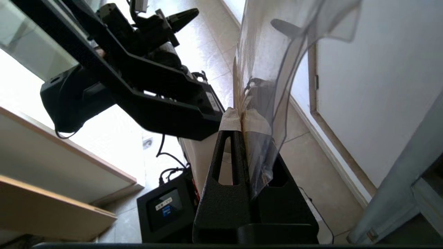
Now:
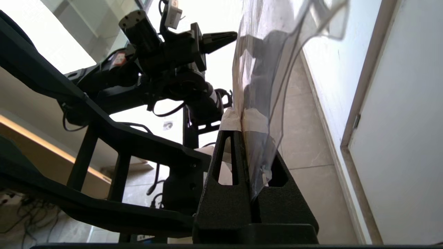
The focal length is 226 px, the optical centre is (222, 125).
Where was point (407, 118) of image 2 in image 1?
[351, 57]
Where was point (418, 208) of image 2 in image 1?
[382, 127]
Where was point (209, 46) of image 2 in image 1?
[177, 24]
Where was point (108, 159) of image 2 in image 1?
[95, 189]
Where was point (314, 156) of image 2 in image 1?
[290, 129]
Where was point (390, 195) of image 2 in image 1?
[360, 131]
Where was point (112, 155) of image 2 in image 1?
[99, 183]
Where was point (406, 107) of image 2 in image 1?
[348, 48]
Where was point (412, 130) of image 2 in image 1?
[358, 64]
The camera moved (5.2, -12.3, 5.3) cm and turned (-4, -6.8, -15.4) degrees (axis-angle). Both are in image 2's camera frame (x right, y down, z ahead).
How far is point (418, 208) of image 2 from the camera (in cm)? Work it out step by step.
In image 1: (382, 127)
Lens distortion: small
Without the rotation = (382, 127) rotated by (4, 6.8, 15.4) degrees = (420, 161)
Shift in y = 161 - 208 = -47 px
Pixels from centre = 161 - 125 = 36 px
Depth = (focal length * move down - pixels from centre * move ahead) / shift = (226 * (-12.3) - 36 * 5.3) / (-47) = (-2779.8 - 190.8) / (-47) = -2970.6 / (-47) = 63.2 cm
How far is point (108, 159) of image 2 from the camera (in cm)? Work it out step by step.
In image 1: (95, 189)
Lens distortion: small
Without the rotation = (95, 189) rotated by (4, 6.8, 15.4) degrees = (120, 139)
Shift in y = 139 - 159 = -20 px
Pixels from centre = 139 - 125 = 14 px
Depth = (focal length * move down - pixels from centre * move ahead) / shift = (226 * (-12.3) - 14 * 5.3) / (-20) = (-2779.8 - 74.2) / (-20) = -2854 / (-20) = 142.7 cm
